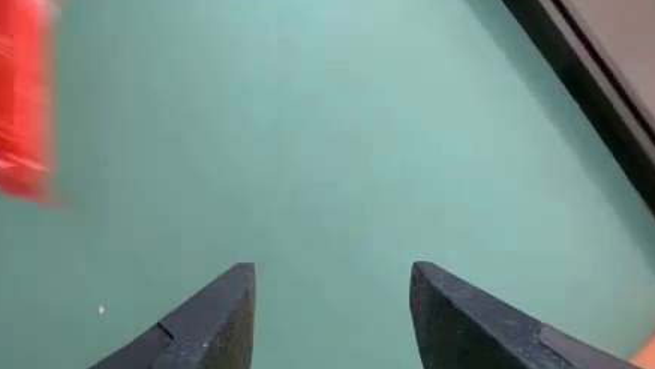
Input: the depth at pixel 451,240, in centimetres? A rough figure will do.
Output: 20 centimetres
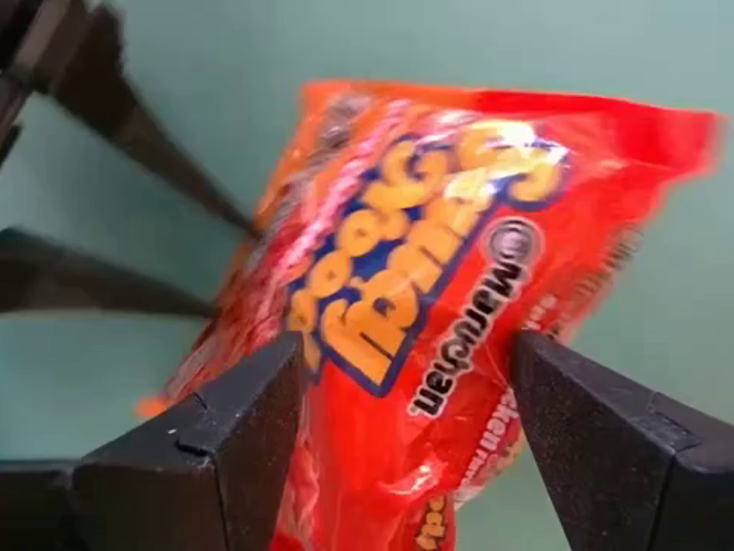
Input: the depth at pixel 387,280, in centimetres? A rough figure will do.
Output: 12 centimetres
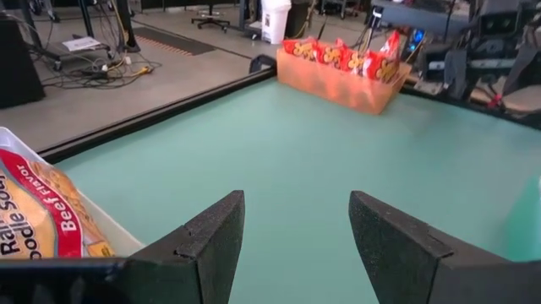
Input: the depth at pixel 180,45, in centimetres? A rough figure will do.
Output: 353 centimetres
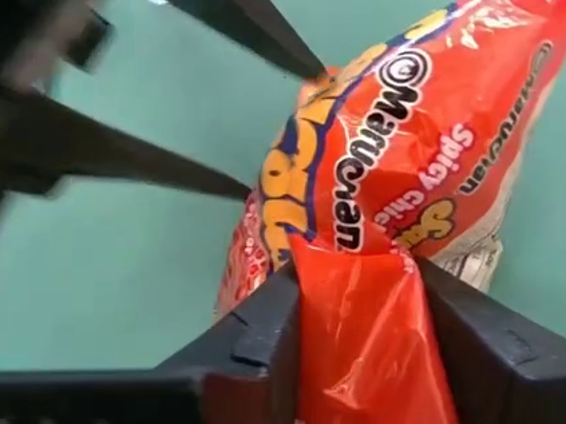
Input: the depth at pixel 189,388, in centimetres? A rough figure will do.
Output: 4 centimetres
